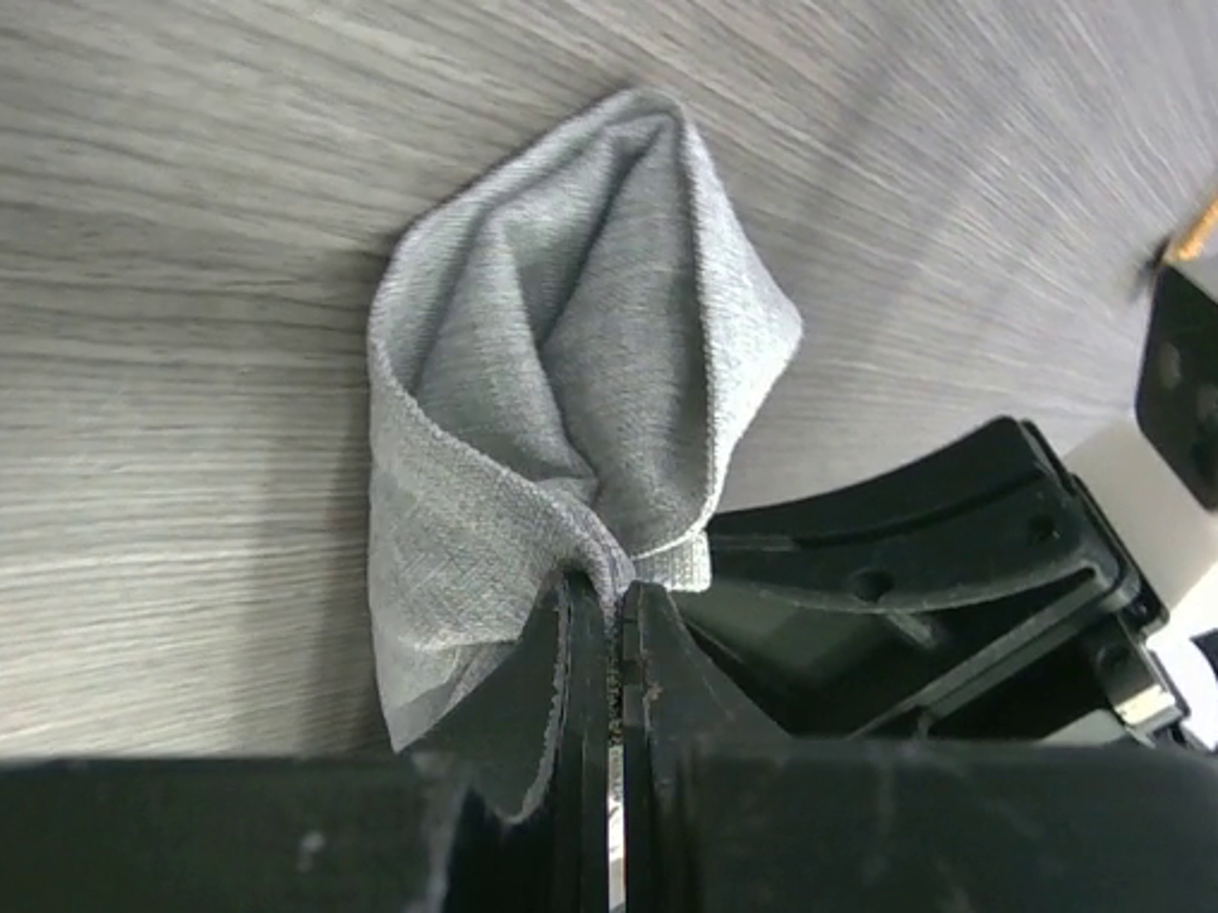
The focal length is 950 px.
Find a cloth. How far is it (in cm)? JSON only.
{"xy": [583, 329], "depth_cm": 16.5}
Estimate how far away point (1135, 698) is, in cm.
17.1
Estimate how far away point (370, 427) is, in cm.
15.7
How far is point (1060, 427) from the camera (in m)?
0.566
